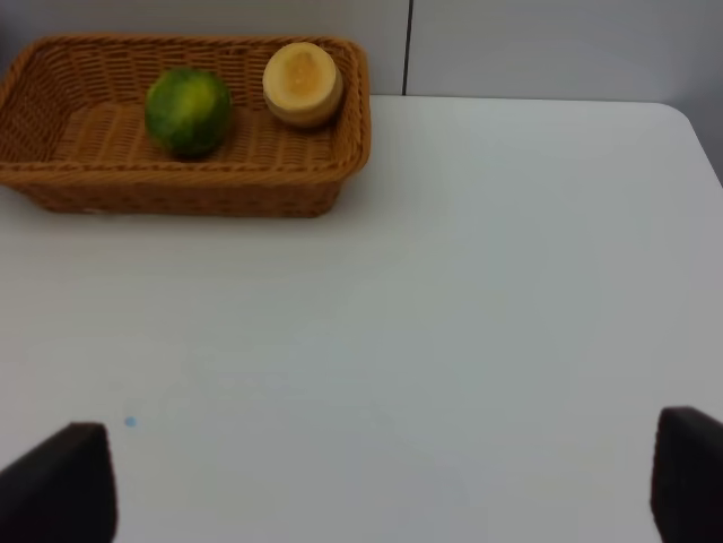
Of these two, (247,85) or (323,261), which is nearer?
(323,261)

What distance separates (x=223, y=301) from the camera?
0.478 m

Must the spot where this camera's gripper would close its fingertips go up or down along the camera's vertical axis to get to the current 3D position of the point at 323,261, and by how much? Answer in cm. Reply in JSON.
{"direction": "up", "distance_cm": 4.1}

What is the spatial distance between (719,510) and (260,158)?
1.693 feet

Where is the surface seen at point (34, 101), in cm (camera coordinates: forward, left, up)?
(57.3, 27.0, 14.6)

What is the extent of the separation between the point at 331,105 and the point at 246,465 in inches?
12.13

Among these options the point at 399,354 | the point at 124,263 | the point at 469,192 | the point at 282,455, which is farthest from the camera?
the point at 469,192

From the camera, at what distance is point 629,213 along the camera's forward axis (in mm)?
543

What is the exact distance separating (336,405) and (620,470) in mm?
170

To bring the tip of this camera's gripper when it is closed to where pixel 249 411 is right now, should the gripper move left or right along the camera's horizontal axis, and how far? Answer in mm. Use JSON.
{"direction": "left", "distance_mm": 72}

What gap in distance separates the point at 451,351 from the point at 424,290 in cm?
5.6

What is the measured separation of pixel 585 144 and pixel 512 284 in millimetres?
188

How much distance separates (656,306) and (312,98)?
0.308m

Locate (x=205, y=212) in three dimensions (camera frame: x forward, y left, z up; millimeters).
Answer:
(528, 119, 50)

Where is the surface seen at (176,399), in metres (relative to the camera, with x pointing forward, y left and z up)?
(0.424, 0.113, -0.077)

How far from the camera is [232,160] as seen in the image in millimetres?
577

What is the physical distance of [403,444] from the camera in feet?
1.326

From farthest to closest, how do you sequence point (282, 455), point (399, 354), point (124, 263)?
point (124, 263) → point (399, 354) → point (282, 455)

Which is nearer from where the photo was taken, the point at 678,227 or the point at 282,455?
the point at 282,455

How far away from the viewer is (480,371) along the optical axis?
0.439 meters

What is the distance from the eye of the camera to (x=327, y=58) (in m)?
0.569

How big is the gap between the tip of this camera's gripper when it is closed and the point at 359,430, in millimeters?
297

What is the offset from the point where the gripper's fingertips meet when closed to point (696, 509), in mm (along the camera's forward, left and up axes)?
(-15, -47, -5)

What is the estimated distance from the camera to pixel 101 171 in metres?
0.473

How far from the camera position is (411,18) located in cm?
59.6

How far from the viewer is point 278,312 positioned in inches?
18.55

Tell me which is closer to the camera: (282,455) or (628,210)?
(282,455)
